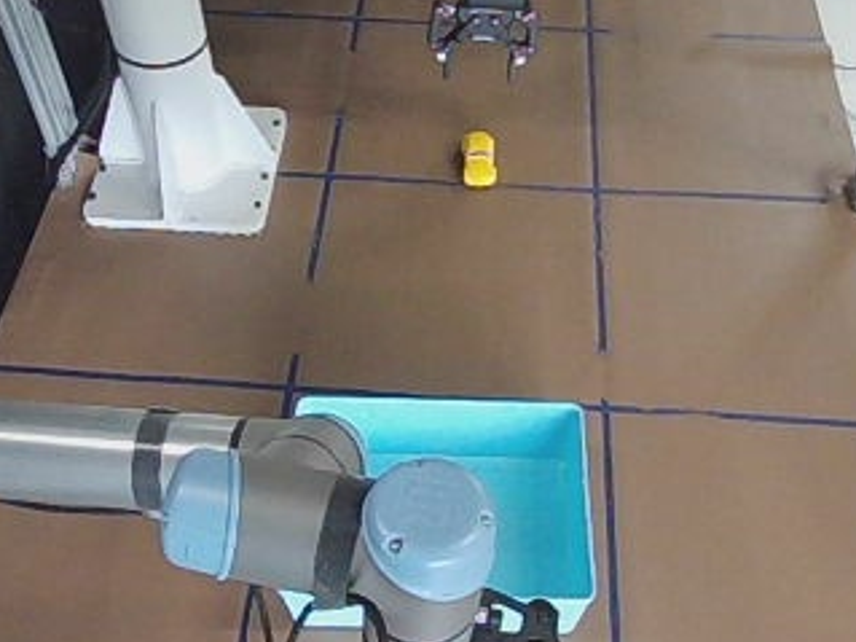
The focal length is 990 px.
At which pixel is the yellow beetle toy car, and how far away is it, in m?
(478, 146), 1.471 m
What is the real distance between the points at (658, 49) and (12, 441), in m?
1.343
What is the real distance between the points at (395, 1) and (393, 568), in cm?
145.2
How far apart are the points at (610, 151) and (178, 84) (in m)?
0.644
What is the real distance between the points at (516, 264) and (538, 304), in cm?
7.8
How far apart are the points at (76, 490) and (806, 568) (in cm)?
79.9
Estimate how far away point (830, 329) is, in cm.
131.1
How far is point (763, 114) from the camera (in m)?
1.568
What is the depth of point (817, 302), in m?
1.344
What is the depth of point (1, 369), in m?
1.268
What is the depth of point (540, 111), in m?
1.567
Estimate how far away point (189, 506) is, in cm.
57.1
